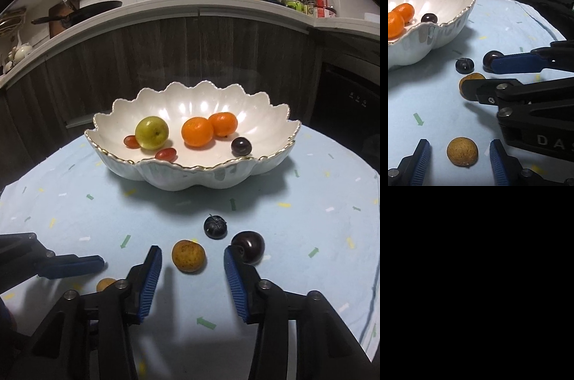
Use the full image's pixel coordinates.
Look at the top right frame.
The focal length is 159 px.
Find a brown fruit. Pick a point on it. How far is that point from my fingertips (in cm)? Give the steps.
Where the fingertips would meet: at (458, 144), depth ≈ 13.1 cm
Brown fruit: at (462, 151), depth ≈ 10.9 cm
Ahead = object depth - fingertip depth = 10.9 - 13.1 = -2.2 cm
Right of the fingertips ≈ 0.3 cm
Down from the fingertips ≈ 0.0 cm
Distance = sqrt(ahead^2 + right^2 + down^2) = sqrt((-2.2)^2 + 0.3^2 + 0.0^2) = 2.2 cm
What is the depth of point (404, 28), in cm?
24.5
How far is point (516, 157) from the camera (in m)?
0.123
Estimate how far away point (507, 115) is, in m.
0.066
